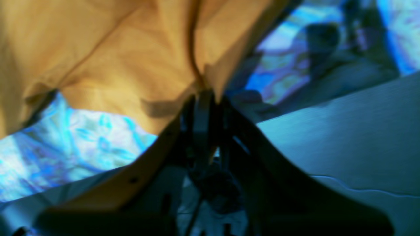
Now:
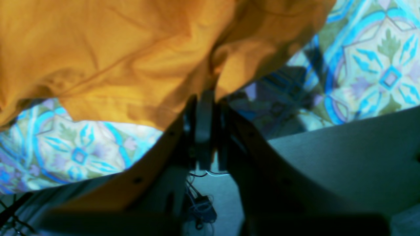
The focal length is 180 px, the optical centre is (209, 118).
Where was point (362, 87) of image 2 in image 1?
out of view
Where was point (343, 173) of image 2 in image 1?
out of view
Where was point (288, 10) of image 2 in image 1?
out of view
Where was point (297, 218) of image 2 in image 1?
on the gripper
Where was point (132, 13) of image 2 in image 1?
out of view
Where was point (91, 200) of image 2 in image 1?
on the gripper
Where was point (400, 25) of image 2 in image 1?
out of view
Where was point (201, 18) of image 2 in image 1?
out of view
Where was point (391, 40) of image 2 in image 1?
out of view
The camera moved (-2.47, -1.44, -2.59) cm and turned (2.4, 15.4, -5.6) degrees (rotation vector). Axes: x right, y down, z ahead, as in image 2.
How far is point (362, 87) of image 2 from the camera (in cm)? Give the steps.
Match in image 1: out of view, so can't triangulate
Depth ≈ 12.5 cm
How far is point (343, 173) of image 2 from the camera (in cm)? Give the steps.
Match in image 1: out of view, so can't triangulate
Depth ≈ 92.3 cm
